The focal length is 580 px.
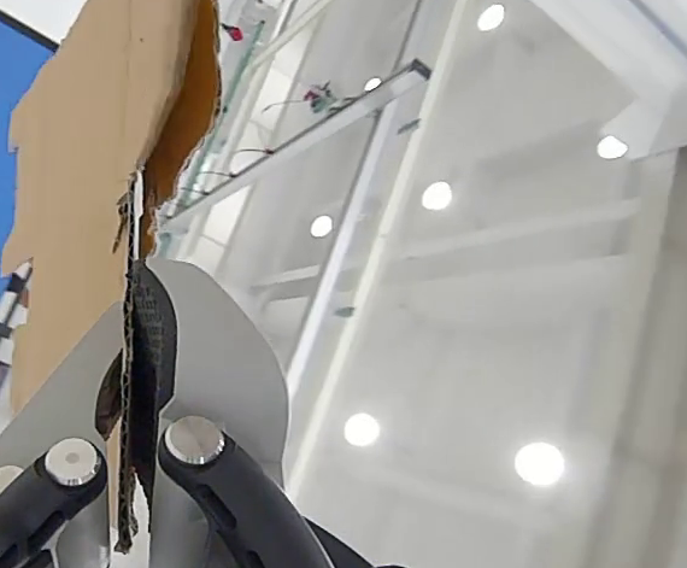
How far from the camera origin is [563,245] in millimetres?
4087

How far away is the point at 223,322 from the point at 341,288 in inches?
195.22

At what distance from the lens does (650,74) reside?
9.920ft

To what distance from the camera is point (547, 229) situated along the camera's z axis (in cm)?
415.2

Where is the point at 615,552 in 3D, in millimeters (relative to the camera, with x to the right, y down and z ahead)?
(1335, 1374, 3347)

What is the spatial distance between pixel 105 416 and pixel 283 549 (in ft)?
0.132

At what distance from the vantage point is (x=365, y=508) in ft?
14.408

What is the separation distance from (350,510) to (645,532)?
73.99 inches

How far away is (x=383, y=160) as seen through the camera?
5.148m

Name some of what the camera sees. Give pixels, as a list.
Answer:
- carton (125, 35)

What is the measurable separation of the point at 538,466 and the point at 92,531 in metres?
3.984

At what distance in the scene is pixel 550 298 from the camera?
4074 millimetres

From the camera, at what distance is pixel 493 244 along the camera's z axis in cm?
440.6

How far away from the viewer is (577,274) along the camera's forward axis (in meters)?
3.996

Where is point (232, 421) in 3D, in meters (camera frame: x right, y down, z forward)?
(-0.019, 0.023, 0.092)
